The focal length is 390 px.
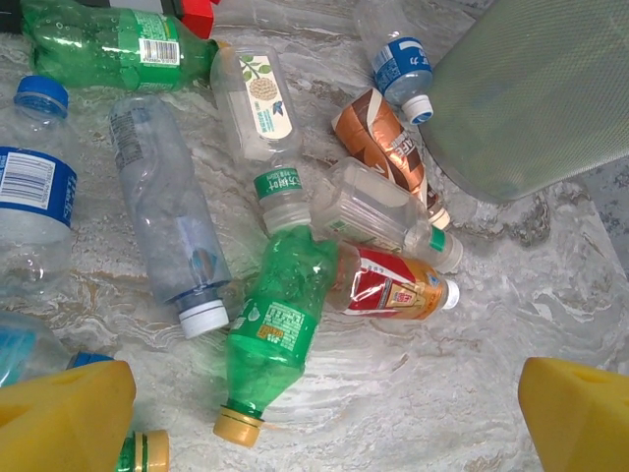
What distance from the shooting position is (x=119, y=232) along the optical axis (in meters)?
0.297

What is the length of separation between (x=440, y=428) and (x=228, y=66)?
14.99 inches

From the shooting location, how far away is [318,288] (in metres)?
0.296

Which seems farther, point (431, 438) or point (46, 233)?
point (431, 438)

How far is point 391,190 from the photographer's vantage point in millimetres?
354

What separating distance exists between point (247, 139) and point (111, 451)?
0.873 ft

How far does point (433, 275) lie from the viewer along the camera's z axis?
1.137 feet

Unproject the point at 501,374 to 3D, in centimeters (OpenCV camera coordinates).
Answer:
(20.0, 15.1, 41.9)

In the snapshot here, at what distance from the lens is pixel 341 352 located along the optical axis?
13.59 inches

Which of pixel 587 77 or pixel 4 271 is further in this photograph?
pixel 587 77

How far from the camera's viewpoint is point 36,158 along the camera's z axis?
23.8 cm

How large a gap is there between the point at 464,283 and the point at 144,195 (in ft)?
1.131

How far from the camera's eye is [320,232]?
0.362 m

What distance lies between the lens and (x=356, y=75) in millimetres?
475

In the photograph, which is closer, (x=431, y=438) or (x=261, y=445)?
(x=261, y=445)

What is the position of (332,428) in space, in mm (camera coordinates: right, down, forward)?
(11, 159, 319)

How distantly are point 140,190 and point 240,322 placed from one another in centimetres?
11.6
